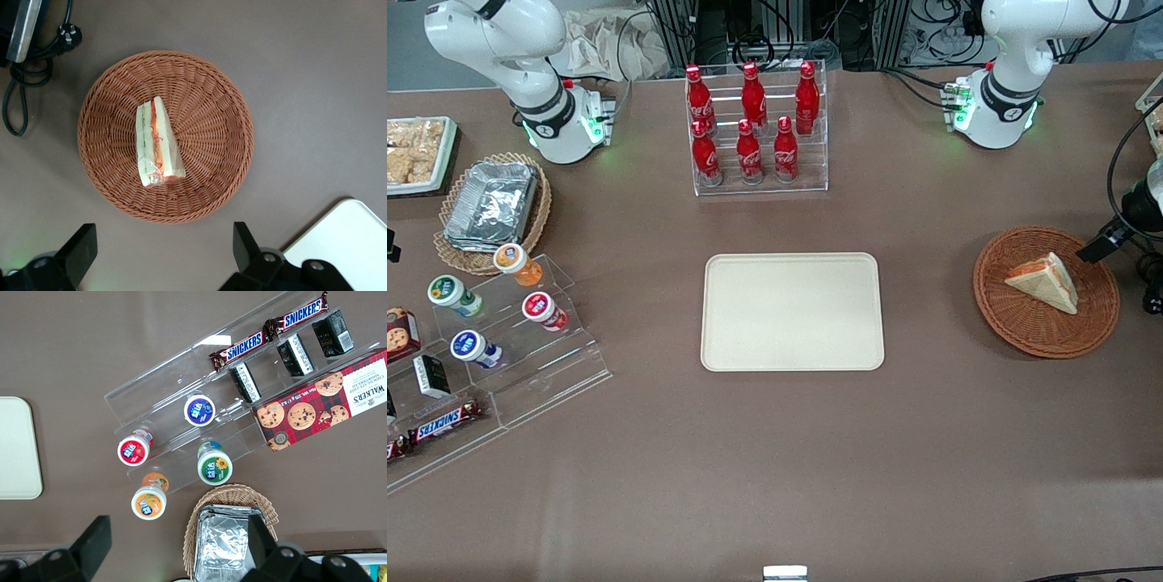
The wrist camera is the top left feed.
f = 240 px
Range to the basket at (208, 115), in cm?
The depth is 41.4 centimetres.
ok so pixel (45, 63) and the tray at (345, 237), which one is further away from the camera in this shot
The tray at (345, 237) is further.
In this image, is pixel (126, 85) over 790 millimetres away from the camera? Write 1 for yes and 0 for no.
0
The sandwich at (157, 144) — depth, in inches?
The camera is 13.5 inches from the sandwich at (157, 144).
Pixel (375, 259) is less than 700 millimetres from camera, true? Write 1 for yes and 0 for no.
1
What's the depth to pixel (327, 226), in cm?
It's about 47.4 centimetres away.
